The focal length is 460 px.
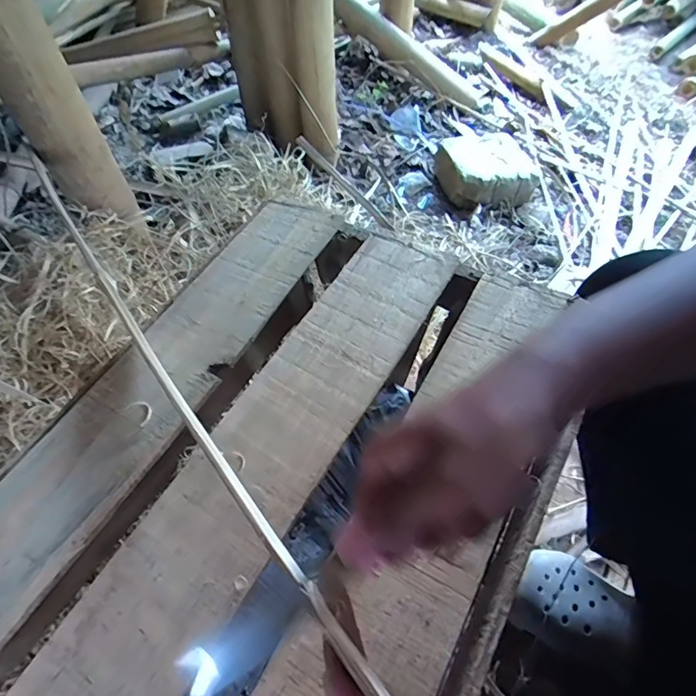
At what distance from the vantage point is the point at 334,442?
34.4cm

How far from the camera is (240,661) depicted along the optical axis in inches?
10.72

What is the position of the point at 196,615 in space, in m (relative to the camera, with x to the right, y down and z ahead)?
(-0.095, 0.167, 0.284)

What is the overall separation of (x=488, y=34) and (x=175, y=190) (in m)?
1.37

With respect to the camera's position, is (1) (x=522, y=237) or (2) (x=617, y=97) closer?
(1) (x=522, y=237)

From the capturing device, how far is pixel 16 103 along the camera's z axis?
63.7 cm

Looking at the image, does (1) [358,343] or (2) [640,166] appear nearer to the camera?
(1) [358,343]

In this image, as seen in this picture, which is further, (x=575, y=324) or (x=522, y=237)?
(x=522, y=237)

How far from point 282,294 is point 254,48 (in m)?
0.89

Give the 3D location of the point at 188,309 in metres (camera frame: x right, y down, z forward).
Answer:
(-0.148, -0.035, 0.422)

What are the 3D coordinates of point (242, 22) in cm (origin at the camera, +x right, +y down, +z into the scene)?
(-23.1, -71.2, 100.2)

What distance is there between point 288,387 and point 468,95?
4.304 feet

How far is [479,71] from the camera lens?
146.2 centimetres

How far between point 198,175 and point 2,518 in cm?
73.7

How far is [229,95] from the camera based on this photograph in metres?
1.30

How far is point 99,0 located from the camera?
1237 mm

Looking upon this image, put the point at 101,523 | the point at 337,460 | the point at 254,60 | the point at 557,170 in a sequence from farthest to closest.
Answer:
the point at 557,170
the point at 254,60
the point at 337,460
the point at 101,523

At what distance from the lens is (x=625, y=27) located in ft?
5.94

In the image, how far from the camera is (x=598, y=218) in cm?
111.3

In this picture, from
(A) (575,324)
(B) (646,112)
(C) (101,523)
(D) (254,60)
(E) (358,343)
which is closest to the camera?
(A) (575,324)

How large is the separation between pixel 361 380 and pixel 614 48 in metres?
2.05

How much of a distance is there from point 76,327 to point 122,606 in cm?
45.8

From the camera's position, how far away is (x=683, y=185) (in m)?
1.20
